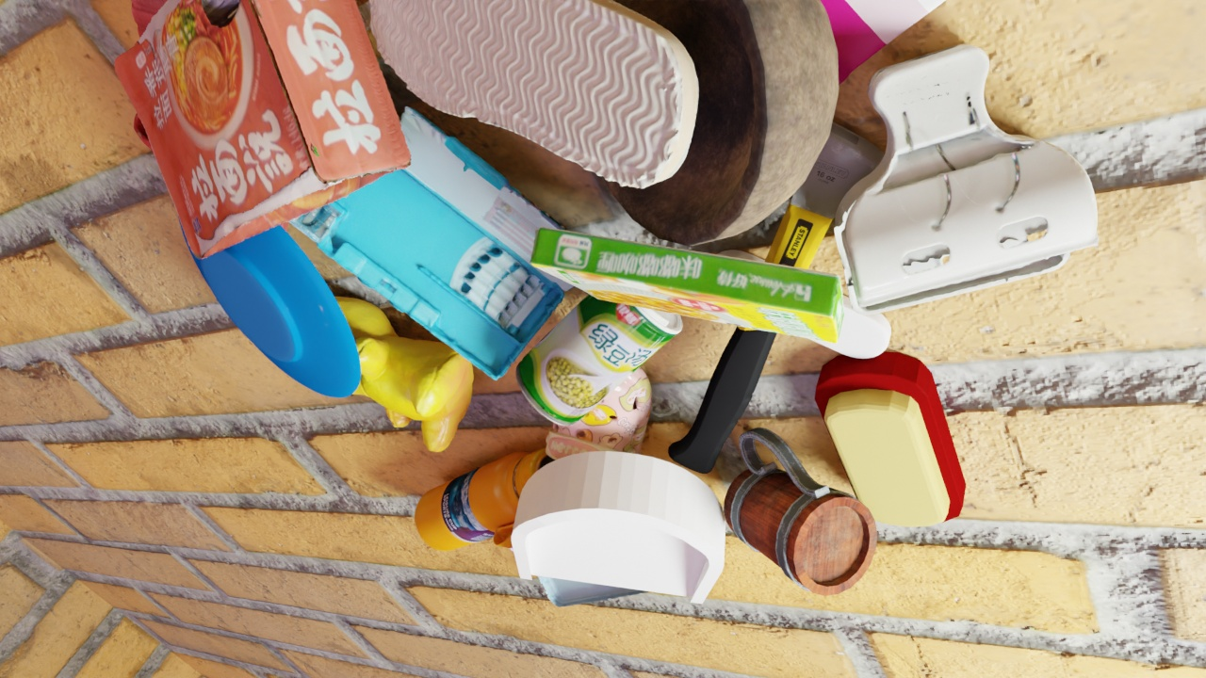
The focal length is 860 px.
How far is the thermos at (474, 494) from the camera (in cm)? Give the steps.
Opposite edges: (414, 521), (552, 458)
True size across the line of sight ~ 16.2 cm
Apparent size = sqrt((552 - 414)**2 + (521 - 458)**2) = 152 px
Depth = focal length * true size / apparent size = 860 * 16.2 / 152 = 91.7 cm
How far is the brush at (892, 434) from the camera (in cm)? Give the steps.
Opposite edges: (865, 359), (916, 526)
True size across the line of sight ~ 13.3 cm
Apparent size = sqrt((916 - 865)**2 + (526 - 359)**2) = 175 px
Depth = focal length * true size / apparent size = 860 * 13.3 / 175 = 65.4 cm
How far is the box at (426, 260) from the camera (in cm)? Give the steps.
Opposite edges: (298, 217), (506, 374)
True size across the line of sight ~ 19.7 cm
Apparent size = sqrt((506 - 298)**2 + (374 - 217)**2) = 261 px
Depth = focal length * true size / apparent size = 860 * 19.7 / 261 = 64.9 cm
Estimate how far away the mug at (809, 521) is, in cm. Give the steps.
Opposite edges: (739, 441), (875, 551)
True size across the line of sight ~ 14.3 cm
Apparent size = sqrt((875 - 739)**2 + (551 - 441)**2) = 175 px
Depth = focal length * true size / apparent size = 860 * 14.3 / 175 = 70.3 cm
